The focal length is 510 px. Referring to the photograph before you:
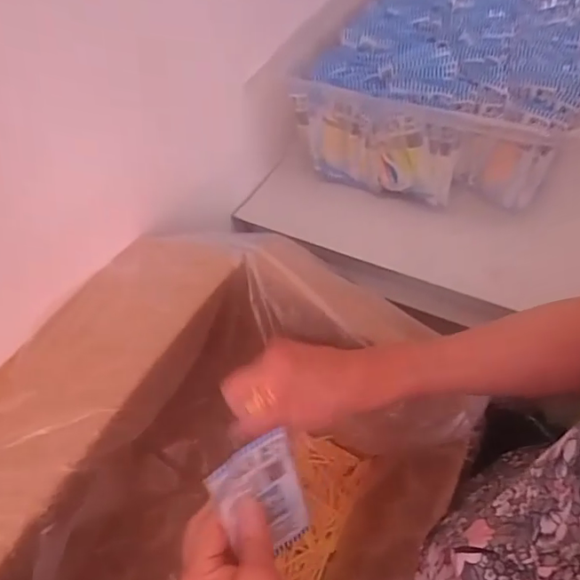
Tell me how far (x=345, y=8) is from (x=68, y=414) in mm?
654

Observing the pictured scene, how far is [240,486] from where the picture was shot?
336 millimetres

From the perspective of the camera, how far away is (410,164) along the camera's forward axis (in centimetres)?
57.9

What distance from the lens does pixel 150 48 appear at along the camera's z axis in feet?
2.484

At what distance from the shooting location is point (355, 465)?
61.2 centimetres

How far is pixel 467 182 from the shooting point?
1.906 feet

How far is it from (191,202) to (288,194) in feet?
0.386

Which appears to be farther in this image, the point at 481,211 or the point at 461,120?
the point at 481,211

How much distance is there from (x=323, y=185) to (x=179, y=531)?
1.480 feet

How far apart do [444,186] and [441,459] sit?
1.011 feet

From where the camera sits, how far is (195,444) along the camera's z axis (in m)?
0.580

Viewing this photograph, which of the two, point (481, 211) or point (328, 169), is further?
point (328, 169)

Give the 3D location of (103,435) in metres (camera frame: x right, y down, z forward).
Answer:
(-0.128, 0.101, 0.342)

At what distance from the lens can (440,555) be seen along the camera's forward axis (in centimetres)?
32.4

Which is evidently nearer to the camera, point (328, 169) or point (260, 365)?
point (260, 365)

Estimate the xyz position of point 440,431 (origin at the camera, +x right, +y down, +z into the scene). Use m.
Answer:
(0.140, 0.132, 0.450)

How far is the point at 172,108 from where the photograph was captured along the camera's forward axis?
613mm

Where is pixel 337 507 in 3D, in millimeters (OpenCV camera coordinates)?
(56, 255, 556)

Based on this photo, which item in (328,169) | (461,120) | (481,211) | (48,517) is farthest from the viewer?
(328,169)

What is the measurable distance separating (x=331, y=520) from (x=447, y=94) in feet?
1.576

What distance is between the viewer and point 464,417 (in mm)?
427

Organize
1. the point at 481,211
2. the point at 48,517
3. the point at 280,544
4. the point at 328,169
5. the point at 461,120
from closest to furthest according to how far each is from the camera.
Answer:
the point at 48,517
the point at 280,544
the point at 461,120
the point at 481,211
the point at 328,169

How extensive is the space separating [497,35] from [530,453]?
1.646 ft
